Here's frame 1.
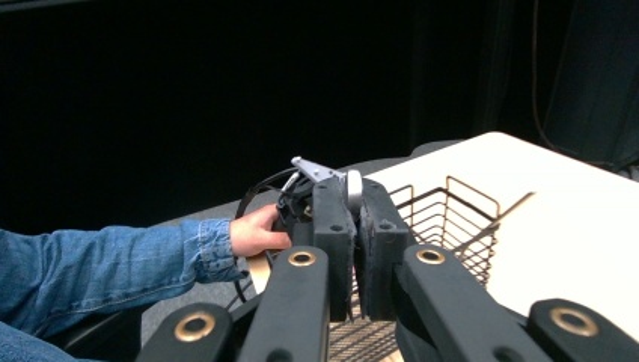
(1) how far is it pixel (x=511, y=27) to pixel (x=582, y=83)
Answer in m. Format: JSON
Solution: {"result_m": 0.37}
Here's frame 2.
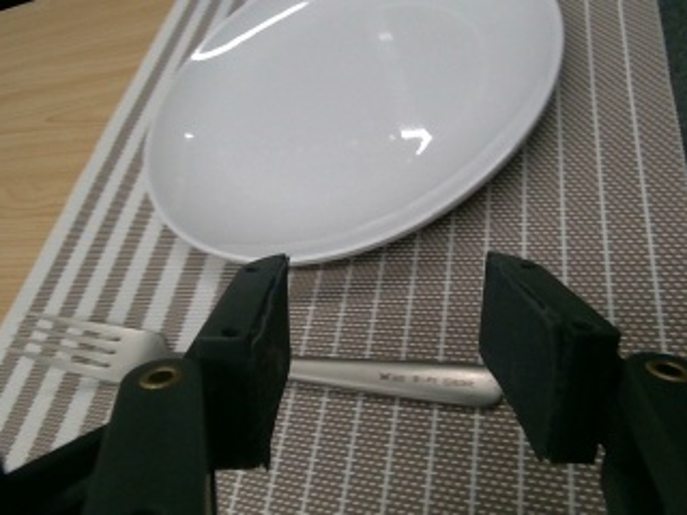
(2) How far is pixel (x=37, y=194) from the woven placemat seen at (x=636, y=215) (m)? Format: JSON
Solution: {"result_m": 0.32}
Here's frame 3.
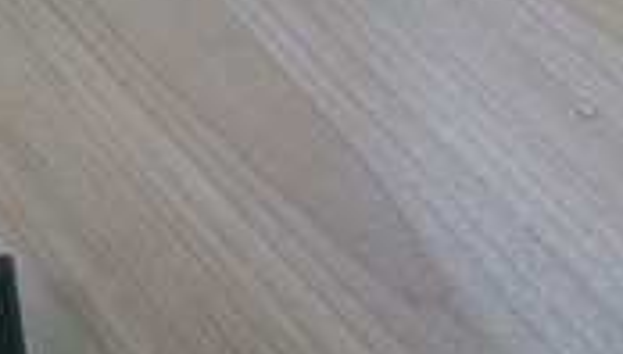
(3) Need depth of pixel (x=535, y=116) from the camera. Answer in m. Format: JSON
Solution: {"result_m": 0.12}
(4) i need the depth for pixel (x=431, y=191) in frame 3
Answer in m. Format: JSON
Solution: {"result_m": 0.11}
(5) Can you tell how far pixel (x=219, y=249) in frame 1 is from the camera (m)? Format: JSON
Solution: {"result_m": 0.43}
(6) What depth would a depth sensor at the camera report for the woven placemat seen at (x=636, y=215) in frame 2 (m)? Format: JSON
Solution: {"result_m": 0.16}
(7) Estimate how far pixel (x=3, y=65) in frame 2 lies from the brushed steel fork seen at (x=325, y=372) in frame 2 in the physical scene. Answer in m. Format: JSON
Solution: {"result_m": 0.44}
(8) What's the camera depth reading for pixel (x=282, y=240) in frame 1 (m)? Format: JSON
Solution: {"result_m": 0.44}
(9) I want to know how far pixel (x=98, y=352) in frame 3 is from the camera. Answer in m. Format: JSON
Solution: {"result_m": 0.10}
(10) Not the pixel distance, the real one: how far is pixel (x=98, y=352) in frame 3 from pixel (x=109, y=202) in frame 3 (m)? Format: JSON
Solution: {"result_m": 0.02}
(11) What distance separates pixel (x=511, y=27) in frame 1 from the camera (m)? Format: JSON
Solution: {"result_m": 1.41}
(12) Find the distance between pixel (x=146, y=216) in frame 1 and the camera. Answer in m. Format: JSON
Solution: {"result_m": 1.47}
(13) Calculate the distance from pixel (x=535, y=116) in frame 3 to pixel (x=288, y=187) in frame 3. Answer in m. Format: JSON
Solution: {"result_m": 0.04}
